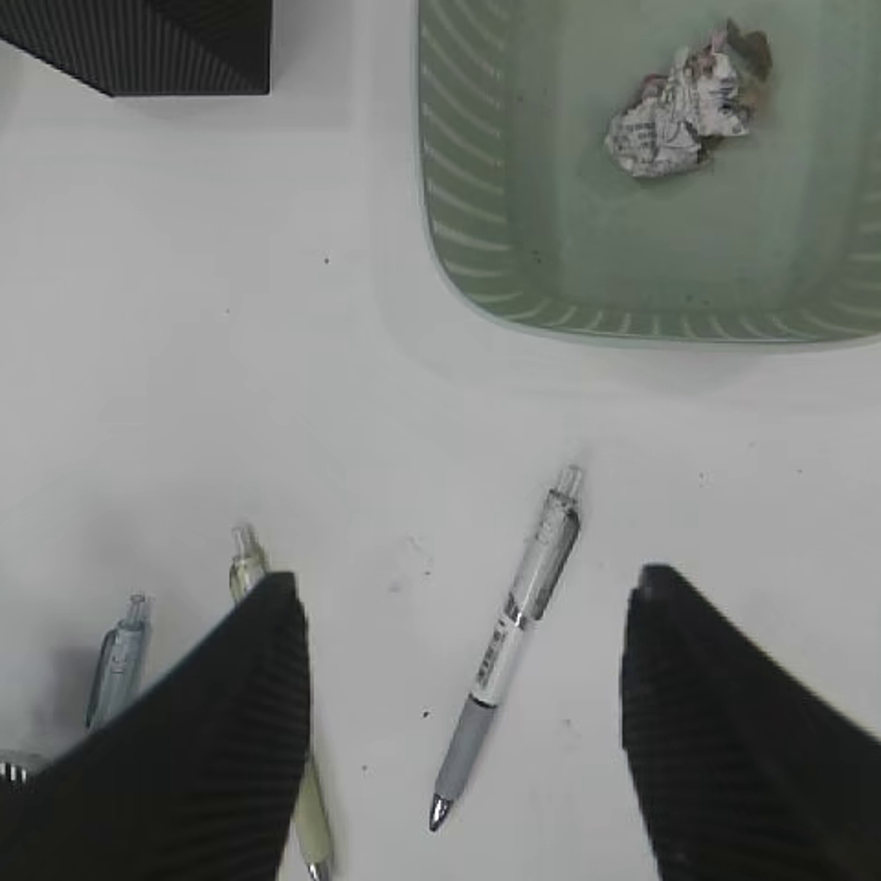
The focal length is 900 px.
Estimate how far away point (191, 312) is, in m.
0.37
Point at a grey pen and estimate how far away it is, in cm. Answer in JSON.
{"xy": [557, 533], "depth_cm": 33.4}
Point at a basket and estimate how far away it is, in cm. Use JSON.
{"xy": [828, 224], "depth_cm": 31.4}
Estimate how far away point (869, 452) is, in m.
0.32
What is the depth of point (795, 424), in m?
0.33
